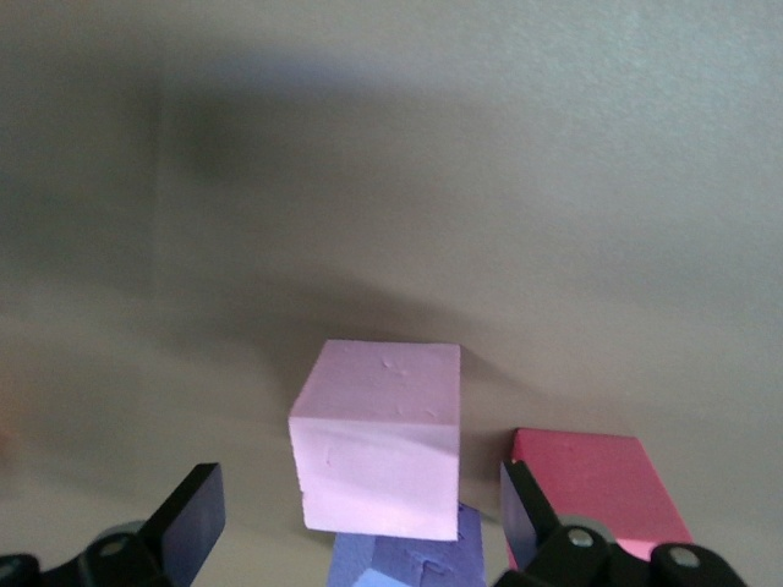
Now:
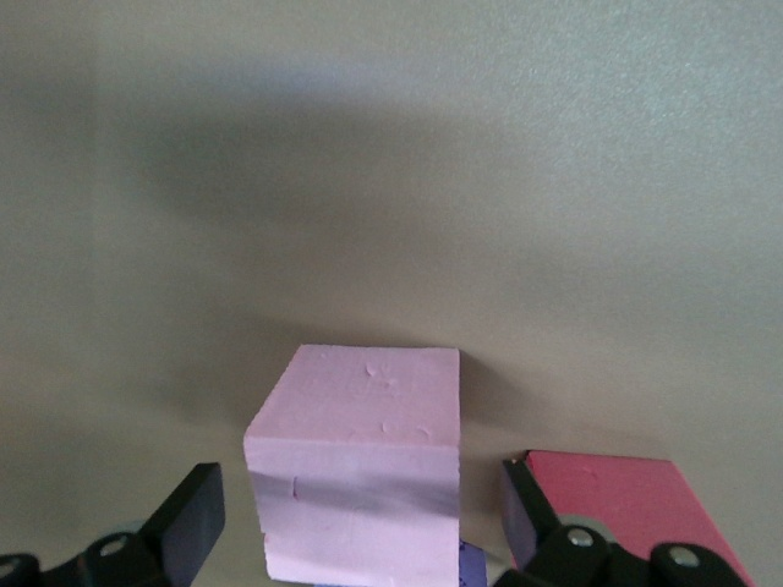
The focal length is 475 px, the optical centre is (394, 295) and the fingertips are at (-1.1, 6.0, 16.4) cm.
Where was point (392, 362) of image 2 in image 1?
[404, 356]
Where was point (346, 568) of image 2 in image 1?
[368, 520]
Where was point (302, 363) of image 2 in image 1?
[330, 356]
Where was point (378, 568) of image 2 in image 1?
[393, 520]
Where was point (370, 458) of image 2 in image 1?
[388, 434]
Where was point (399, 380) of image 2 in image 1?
[410, 372]
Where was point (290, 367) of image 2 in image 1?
[320, 359]
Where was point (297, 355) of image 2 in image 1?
[325, 349]
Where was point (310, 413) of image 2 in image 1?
[339, 399]
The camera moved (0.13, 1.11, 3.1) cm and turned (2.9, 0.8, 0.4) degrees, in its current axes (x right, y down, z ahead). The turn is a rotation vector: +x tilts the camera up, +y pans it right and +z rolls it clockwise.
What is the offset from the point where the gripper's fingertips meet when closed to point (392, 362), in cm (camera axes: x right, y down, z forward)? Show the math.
Match in image 1: (404, 356)
Lens distortion: small, but the shift is too small to rely on once the turn is undone
Estimated depth: about 17.3 cm
Right of the camera = (x - centre x) * depth / focal length = (392 - 394) * 17.3 / 475 = -0.1 cm
Down from the camera = (y - centre y) * depth / focal length = (362 - 295) * 17.3 / 475 = 2.4 cm
Offset = (right, down, depth) - fingertips = (-0.1, 2.4, 17.3) - (-1.1, 6.0, 16.4) = (1.0, -3.6, 0.9) cm
Is that point where the fingertips would close? no
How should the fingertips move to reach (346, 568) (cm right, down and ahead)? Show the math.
Match in image 1: (368, 520)
Lens distortion: small
Without the rotation = (368, 520) rotated by (-2.9, -0.8, -0.4) degrees = (362, 551)
Parallax in y = 551 - 568 = -17 px
Pixels from centre = 551 - 295 = 256 px
Depth = (focal length * move down - pixels from centre * move ahead) / parallax = (475 * 1.11 - 256 * 3.1) / (-17) = (527.25 - 793.6) / (-17) = -266.35 / (-17) = 15.7 cm
Right of the camera = (x - centre x) * depth / focal length = (346 - 394) * 15.7 / 475 = -1.6 cm
Down from the camera = (y - centre y) * depth / focal length = (568 - 295) * 15.7 / 475 = 9.0 cm
Offset = (right, down, depth) - fingertips = (-1.6, 9.0, 15.7) - (-1.1, 6.0, 16.4) = (-0.5, 3.0, -0.7) cm
Is that point where the fingertips would close? no
